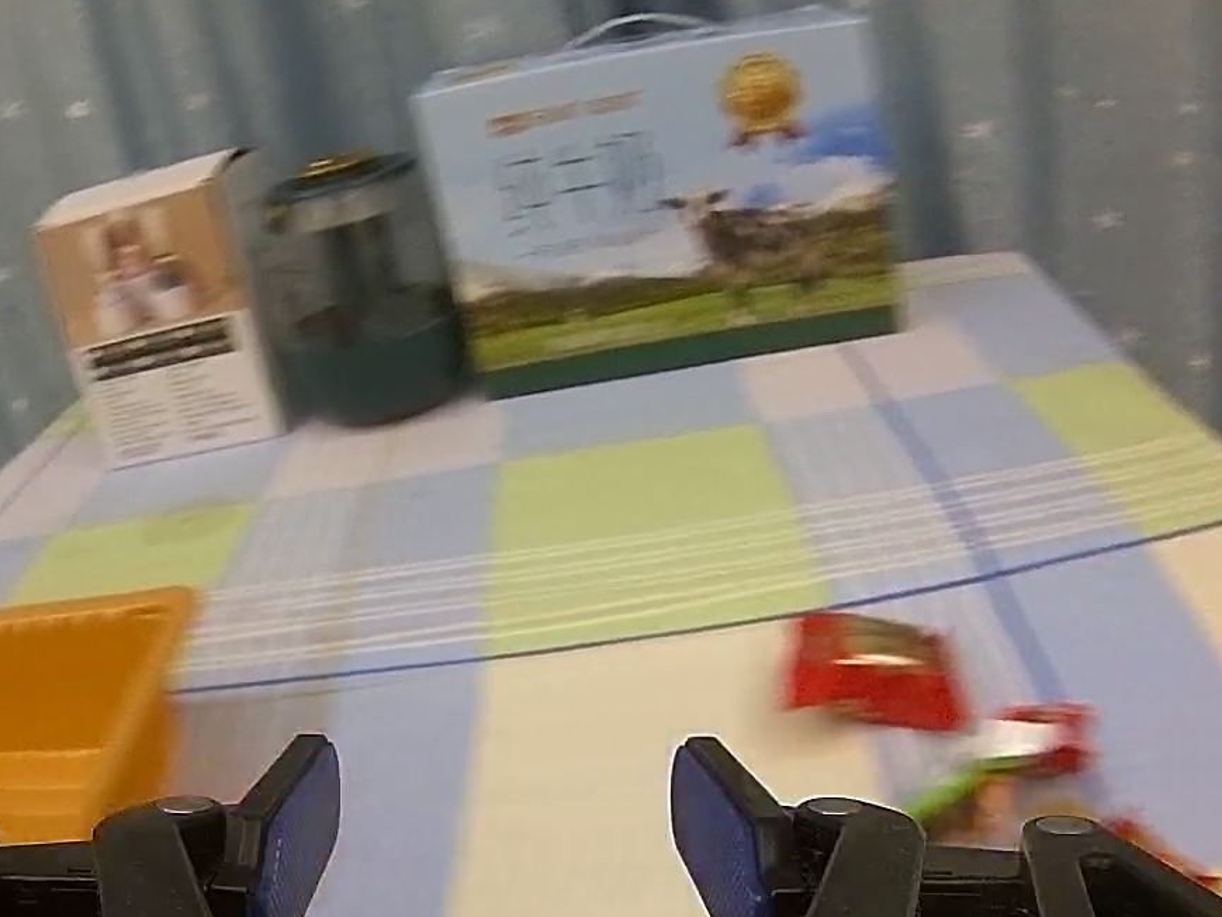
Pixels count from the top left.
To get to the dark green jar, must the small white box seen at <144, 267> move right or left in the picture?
right
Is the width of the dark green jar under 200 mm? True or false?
true
